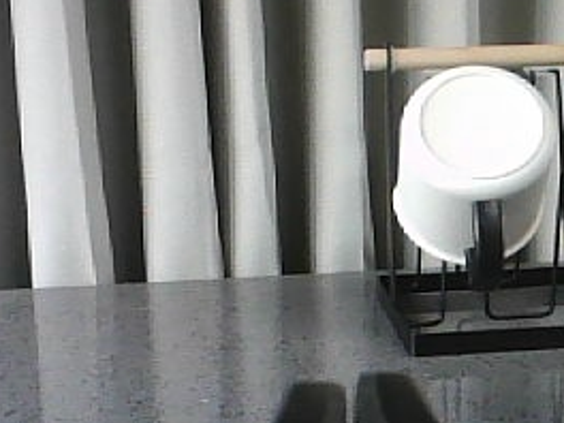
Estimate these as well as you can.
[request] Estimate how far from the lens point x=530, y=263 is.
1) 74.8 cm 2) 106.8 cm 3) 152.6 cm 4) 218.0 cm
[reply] 1
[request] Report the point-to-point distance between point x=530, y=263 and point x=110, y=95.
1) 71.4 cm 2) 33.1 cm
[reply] 2
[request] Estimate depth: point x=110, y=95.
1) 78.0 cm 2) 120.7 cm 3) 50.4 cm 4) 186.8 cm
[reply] 1
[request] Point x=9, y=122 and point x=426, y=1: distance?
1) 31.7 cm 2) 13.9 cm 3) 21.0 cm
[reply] 1
